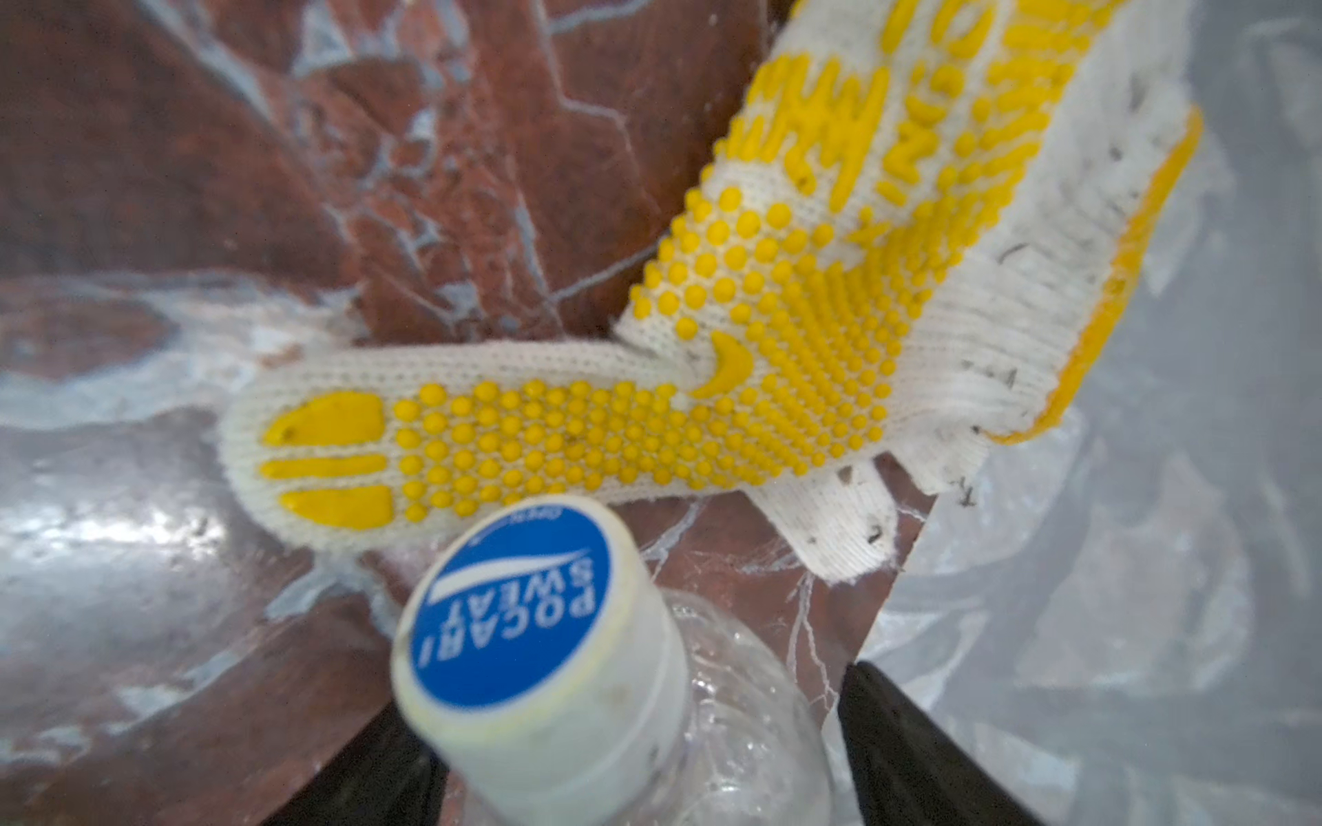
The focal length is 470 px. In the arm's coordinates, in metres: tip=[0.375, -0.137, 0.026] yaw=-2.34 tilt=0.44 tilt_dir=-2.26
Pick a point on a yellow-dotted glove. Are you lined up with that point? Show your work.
Yellow-dotted glove: pixel (715, 400)
Where the gripper would land: (605, 616)
Offset right in the picture ≈ 0.016 m
Offset up in the picture ≈ 0.054 m
Picture right, in the arm's axes = (cos(yaw), sin(yaw)) = (cos(-2.34), sin(-2.34)) = (-0.696, -0.718)
Picture up, in the arm's axes = (-sin(yaw), cos(yaw)) = (0.718, -0.696)
Move = offset right * picture right + offset up * picture up = 0.016 * (-0.696, -0.718) + 0.054 * (0.718, -0.696) = (0.028, -0.049) m
Target = tip + move = (0.375, -0.137) + (0.028, -0.049) = (0.403, -0.186) m
Distance to move = sqrt(0.028^2 + (-0.049)^2) = 0.056 m
Lined up (within 0.02 m)? 0.056 >= 0.02, so no
